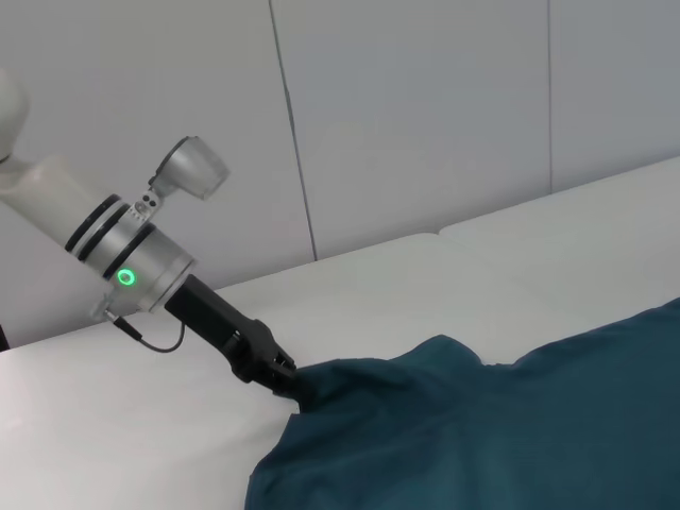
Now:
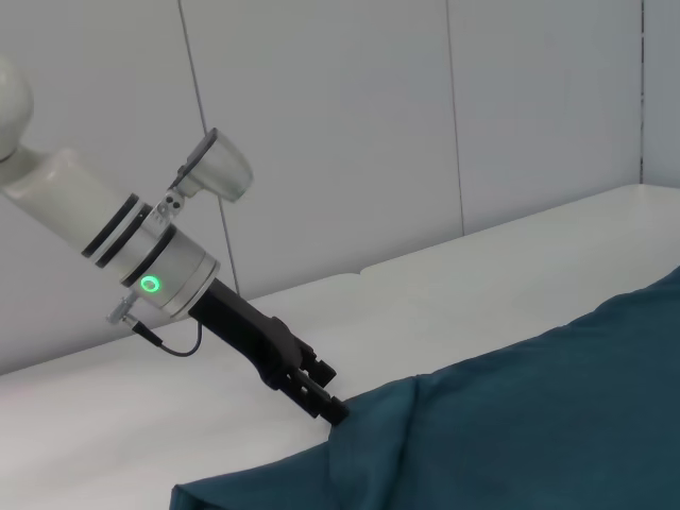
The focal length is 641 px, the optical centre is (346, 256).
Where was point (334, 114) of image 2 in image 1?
[418, 65]
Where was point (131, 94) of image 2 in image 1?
[210, 48]
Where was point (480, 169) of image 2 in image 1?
[574, 122]
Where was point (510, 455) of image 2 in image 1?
[593, 455]
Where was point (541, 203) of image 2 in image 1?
[639, 159]
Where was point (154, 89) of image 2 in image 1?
[233, 43]
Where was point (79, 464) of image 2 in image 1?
[161, 425]
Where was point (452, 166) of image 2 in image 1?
[543, 119]
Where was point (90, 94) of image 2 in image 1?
[170, 49]
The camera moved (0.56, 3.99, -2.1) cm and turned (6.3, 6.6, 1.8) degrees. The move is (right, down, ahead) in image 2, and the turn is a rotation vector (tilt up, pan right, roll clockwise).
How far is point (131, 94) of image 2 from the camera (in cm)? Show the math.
In image 1: (210, 48)
Lens distortion: small
Corrected for the turn = (210, 48) rotated by (-6.3, -6.6, -1.8) degrees = (130, 124)
Shift in y = 124 − 94 = 30 px
Pixels from centre = 124 − 256 = -132 px
Depth = (focal length × move down − pixels from centre × move ahead) / shift = (641 × 3.99 − (-132) × (-2.1)) / 30 = (2557.59 − 277.2) / 30 = 2280.39 / 30 = 76.0 cm
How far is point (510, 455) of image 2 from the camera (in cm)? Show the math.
In image 1: (593, 455)
Lens distortion: small
Corrected for the turn = (593, 455) rotated by (-6.3, -6.6, -1.8) degrees = (527, 519)
Shift in y = 519 − 455 = 64 px
Pixels from centre = 519 − 256 = 263 px
Depth = (focal length × move down − pixels from centre × move ahead) / shift = (641 × 3.99 − 263 × (-2.1)) / 64 = (2557.59 − (-552.3)) / 64 = 3109.89 / 64 = 48.6 cm
